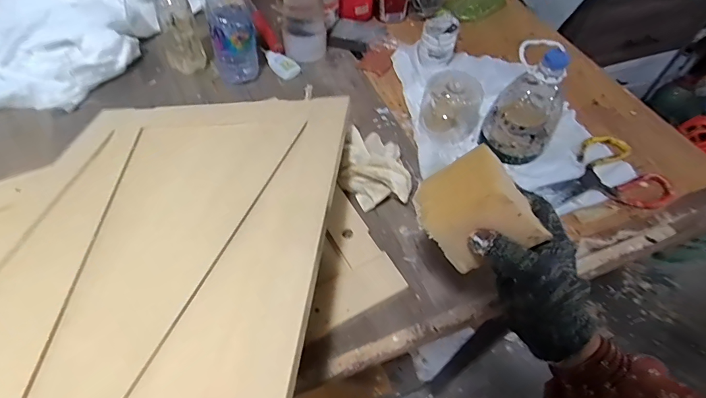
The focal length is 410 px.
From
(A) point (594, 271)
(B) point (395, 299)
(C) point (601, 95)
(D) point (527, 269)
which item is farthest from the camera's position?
(C) point (601, 95)

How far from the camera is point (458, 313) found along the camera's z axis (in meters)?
0.497

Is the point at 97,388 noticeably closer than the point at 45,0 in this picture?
Yes

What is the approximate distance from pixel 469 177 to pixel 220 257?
23.9 centimetres

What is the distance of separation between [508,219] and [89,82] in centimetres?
66.5

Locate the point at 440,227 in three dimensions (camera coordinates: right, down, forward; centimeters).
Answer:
(7.1, 2.3, 32.9)

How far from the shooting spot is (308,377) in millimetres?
445

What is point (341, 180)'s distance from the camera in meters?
0.584

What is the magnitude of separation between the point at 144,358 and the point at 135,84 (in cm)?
53.3

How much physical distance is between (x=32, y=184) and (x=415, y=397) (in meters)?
1.062

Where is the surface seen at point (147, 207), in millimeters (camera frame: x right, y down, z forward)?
(-220, 10, 436)

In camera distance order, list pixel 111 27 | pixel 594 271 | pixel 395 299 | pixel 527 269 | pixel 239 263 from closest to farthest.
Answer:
pixel 527 269 → pixel 239 263 → pixel 395 299 → pixel 594 271 → pixel 111 27

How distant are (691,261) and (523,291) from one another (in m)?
1.511

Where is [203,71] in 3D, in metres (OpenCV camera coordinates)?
(-0.266, -0.228, 0.727)

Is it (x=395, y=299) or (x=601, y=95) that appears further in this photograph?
(x=601, y=95)

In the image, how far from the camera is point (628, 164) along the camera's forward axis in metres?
0.627

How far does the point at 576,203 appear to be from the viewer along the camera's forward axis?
58.6 centimetres

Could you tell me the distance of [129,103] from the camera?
66.5 cm

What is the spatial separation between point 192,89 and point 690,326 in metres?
1.610

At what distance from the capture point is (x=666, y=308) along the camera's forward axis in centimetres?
135.3

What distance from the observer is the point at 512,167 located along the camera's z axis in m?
0.625

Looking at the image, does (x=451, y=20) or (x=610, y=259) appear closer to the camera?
(x=610, y=259)

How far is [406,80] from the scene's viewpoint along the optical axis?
0.737 m
